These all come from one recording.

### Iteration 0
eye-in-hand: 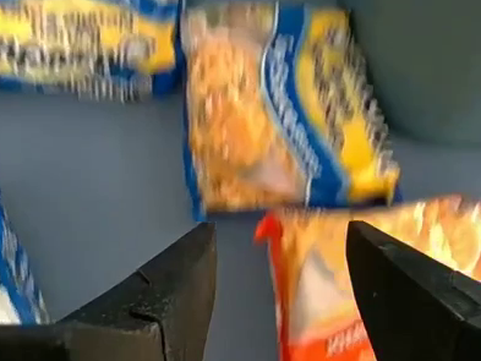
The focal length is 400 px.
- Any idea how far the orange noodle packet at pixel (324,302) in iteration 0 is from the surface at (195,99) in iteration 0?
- 111 millimeters
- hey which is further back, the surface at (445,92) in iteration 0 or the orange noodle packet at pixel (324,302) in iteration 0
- the surface at (445,92) in iteration 0

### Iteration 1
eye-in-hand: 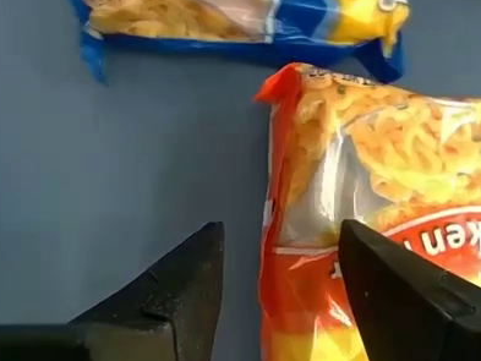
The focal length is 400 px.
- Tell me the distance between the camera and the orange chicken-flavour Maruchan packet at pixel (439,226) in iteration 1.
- 106 millimeters
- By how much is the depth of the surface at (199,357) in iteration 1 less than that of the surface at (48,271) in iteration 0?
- 105 millimeters
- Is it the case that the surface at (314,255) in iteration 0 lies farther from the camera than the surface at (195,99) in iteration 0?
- no
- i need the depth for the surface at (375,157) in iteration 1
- 107 millimeters
